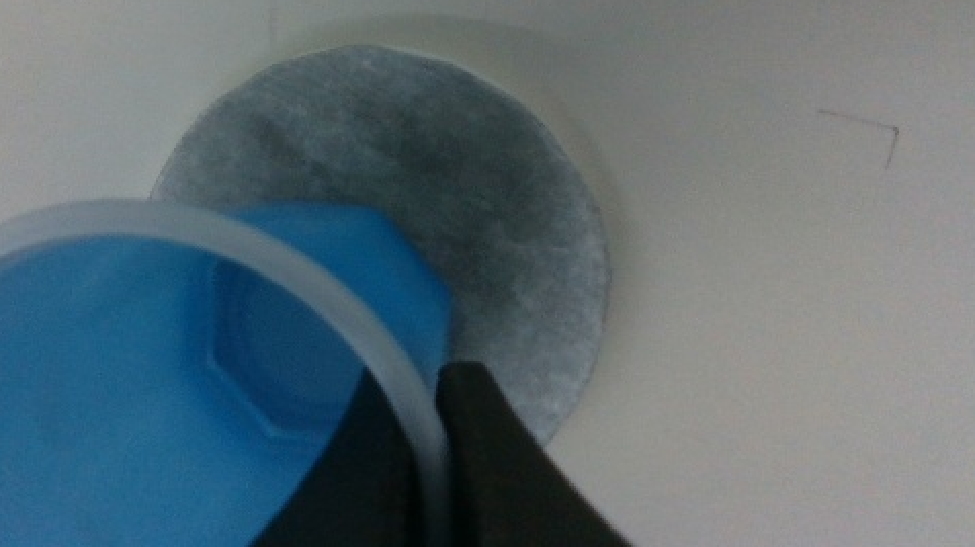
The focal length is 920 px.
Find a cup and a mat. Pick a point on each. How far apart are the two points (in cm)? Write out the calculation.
Cup: at (85, 410), depth ~ 16.3 cm
Mat: at (431, 177), depth ~ 17.1 cm
Offset in the image plane ~ 7.4 cm
Depth offset = 17.1 - 16.3 = 0.8 cm
Distance = sqrt(offset in the image plane**2 + depth offset**2) = sqrt(7.4**2 + 0.8**2) = 7.4 cm
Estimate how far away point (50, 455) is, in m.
0.157
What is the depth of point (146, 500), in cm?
16.1
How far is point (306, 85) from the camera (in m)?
0.172
